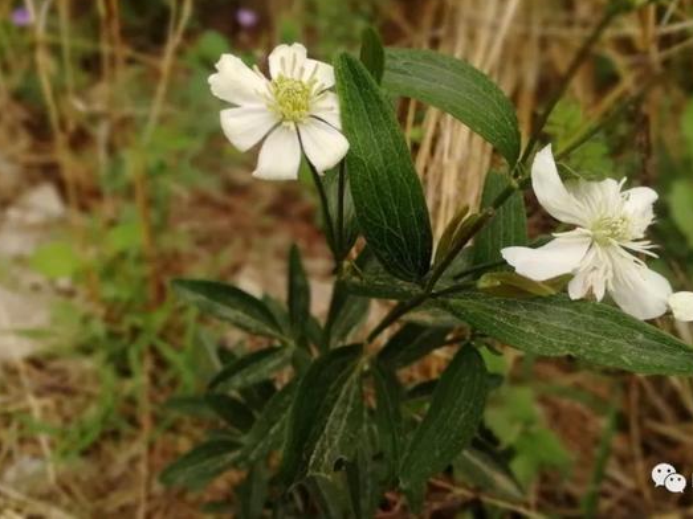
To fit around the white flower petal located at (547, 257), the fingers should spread 8 millimetres.
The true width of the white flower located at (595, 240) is 48 millimetres.
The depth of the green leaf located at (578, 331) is 317 millimetres.
